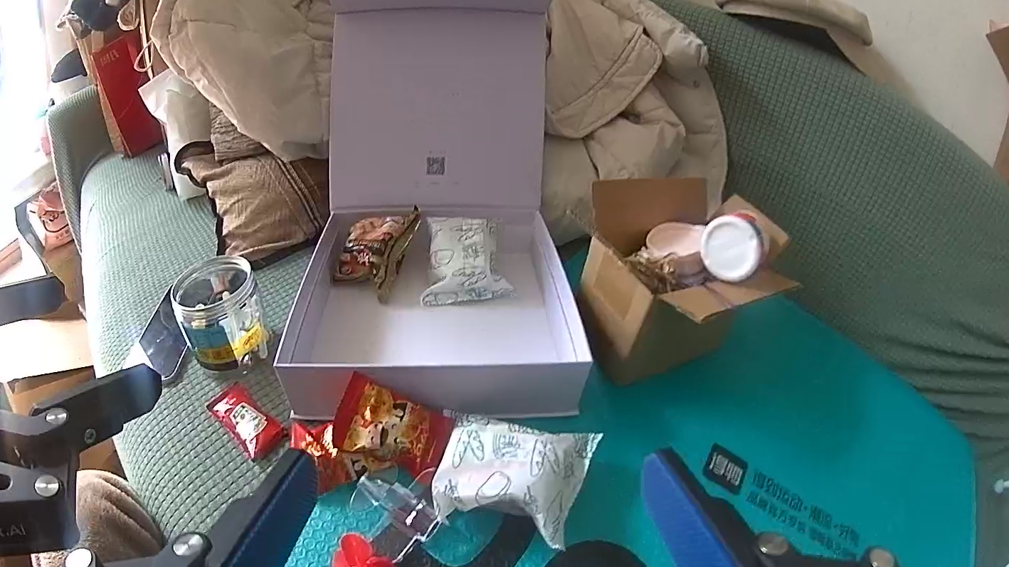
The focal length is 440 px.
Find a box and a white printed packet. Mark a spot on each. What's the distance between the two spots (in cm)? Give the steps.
Box: pixel (437, 96), depth ≈ 40.0 cm
White printed packet: pixel (465, 244), depth ≈ 40.8 cm
Offset in the image plane ≈ 16.0 cm
Depth offset = 40.8 − 40.0 = 0.8 cm
Straight-line distance = √(offset in the image plane² + depth offset²) = √(16.0² + 0.8²) = 16.0 cm
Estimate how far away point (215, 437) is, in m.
0.295
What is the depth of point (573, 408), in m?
0.328
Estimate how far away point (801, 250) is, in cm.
45.4
